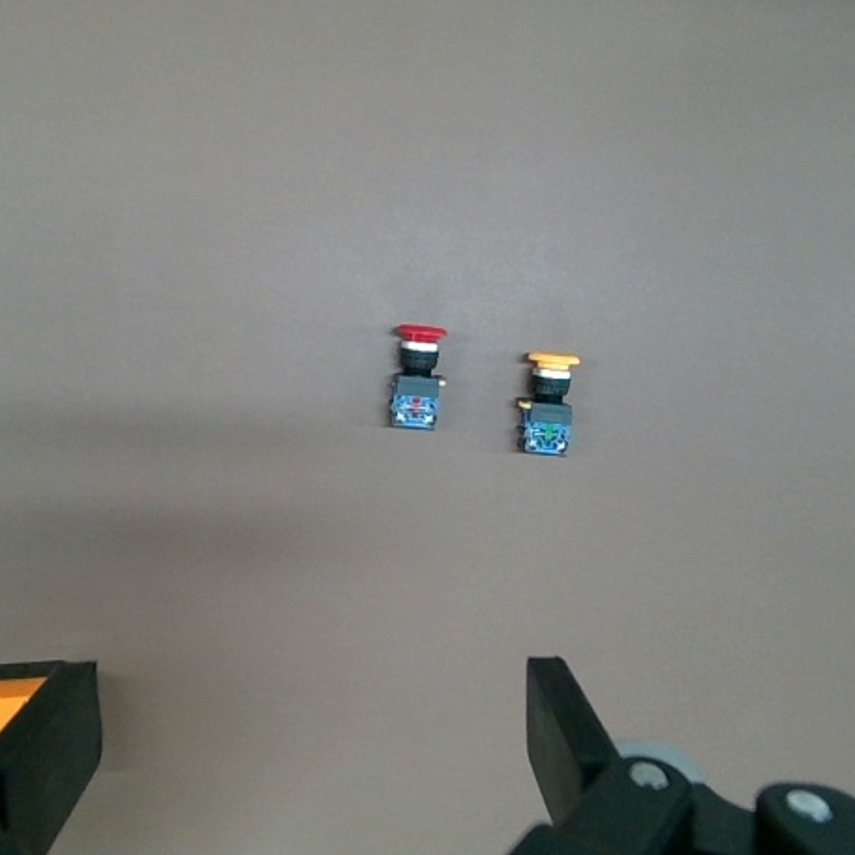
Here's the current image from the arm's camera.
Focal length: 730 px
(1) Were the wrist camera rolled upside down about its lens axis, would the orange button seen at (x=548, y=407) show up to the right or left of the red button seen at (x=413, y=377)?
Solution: left
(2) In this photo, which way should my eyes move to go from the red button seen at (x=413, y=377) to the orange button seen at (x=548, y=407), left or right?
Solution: right
